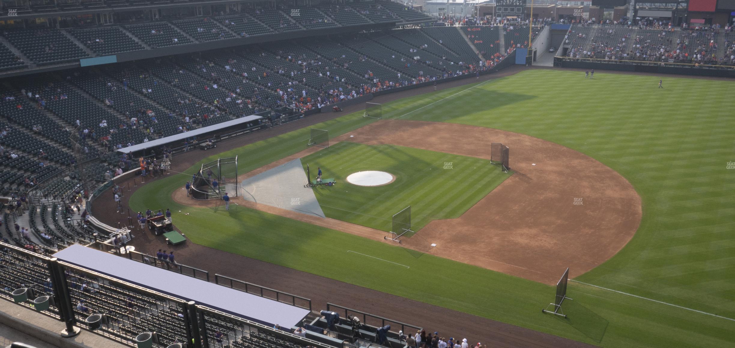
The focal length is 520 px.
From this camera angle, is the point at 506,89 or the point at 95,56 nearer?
the point at 95,56

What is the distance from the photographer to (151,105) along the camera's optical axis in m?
52.0

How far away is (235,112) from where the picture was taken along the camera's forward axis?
55.2 metres

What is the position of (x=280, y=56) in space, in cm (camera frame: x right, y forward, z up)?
(-1145, 6888, 1540)

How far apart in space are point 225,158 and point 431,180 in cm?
1571

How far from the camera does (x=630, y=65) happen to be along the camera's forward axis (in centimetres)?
7788

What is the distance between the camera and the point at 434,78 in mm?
75625

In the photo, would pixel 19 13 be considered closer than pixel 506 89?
Yes

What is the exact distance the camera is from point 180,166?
43656 millimetres

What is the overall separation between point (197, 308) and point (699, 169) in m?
41.0

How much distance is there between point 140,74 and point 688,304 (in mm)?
52678

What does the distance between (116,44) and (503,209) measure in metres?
42.1

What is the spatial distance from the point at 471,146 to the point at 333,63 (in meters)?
31.6

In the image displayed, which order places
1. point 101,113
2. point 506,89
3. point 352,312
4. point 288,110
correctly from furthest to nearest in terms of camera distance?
point 506,89
point 288,110
point 101,113
point 352,312

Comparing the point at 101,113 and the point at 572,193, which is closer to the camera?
the point at 572,193

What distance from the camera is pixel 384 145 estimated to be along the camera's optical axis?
47.5m

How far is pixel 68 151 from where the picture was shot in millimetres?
42375

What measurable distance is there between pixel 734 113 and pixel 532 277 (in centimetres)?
4123

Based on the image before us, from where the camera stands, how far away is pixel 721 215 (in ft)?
105

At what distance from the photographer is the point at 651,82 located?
229 ft

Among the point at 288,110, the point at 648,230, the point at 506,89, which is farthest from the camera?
the point at 506,89

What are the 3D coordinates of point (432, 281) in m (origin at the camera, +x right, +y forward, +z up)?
(3.24, 26.30, -5.37)

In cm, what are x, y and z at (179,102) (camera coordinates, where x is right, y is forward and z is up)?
(-1933, 5391, 739)
